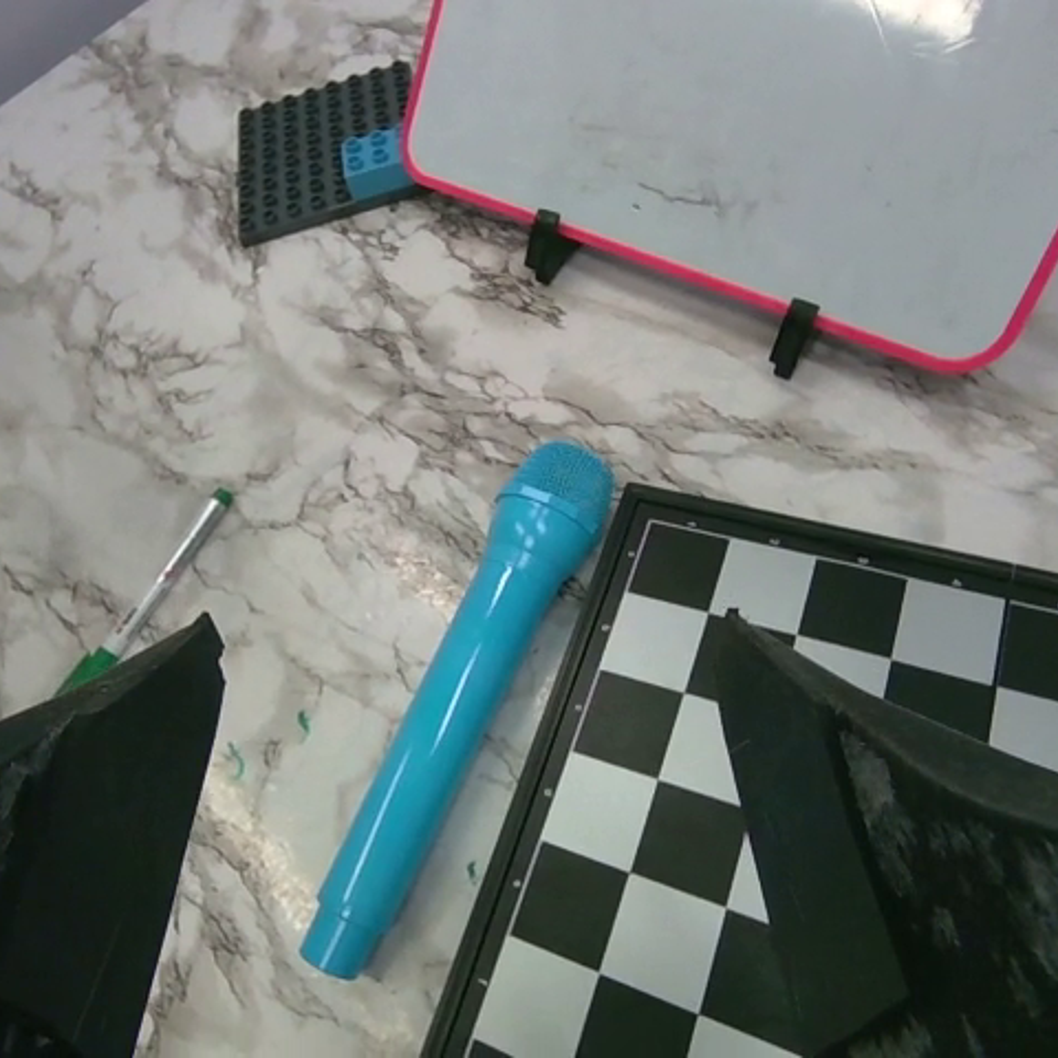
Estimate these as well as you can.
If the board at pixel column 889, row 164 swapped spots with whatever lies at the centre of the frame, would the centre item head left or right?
right
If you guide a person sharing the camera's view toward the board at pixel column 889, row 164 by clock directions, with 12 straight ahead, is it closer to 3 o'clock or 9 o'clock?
3 o'clock
